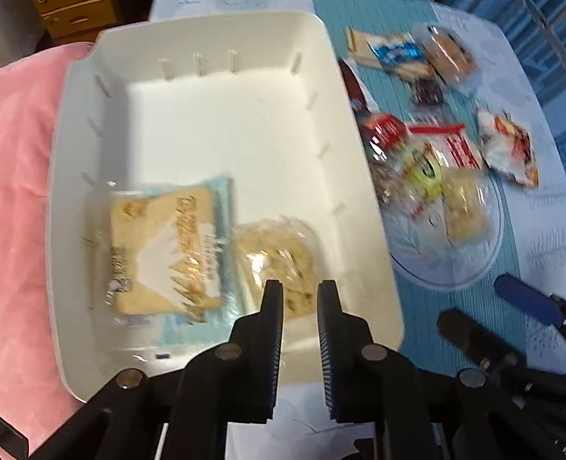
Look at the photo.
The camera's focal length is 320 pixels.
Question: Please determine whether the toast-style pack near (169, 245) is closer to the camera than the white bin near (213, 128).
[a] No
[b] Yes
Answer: b

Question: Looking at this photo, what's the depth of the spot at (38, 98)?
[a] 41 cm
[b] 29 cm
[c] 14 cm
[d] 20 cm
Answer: a

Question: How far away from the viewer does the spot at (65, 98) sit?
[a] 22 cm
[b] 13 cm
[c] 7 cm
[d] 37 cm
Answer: a

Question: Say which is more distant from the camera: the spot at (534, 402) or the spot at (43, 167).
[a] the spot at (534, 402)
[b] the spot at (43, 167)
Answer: b

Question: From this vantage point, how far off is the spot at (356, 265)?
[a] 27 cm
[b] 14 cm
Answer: a

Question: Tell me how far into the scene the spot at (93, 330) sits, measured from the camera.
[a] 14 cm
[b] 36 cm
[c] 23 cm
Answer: c

